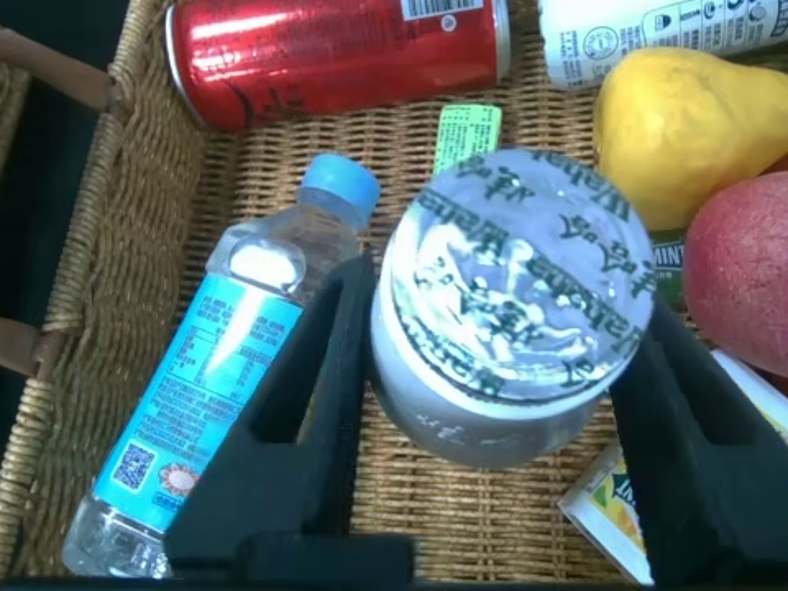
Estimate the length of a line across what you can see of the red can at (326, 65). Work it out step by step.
Physical span ≈ 15.1 cm
Edge pixels: (169, 65), (508, 65)
Span in pixels = 508 - 169 = 339 px
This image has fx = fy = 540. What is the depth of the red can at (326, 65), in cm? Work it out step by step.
Distance from the camera = focal length × physical span / span in pixels = 540 × 15.1 / 339 = 24.1 cm
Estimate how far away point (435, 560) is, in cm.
21.7
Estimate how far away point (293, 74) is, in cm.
23.7
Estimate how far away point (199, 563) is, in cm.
7.2
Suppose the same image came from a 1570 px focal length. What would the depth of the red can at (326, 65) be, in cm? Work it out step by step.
Distance from the camera = focal length × physical span / span in pixels = 1570 × 15.1 / 339 = 69.9 cm
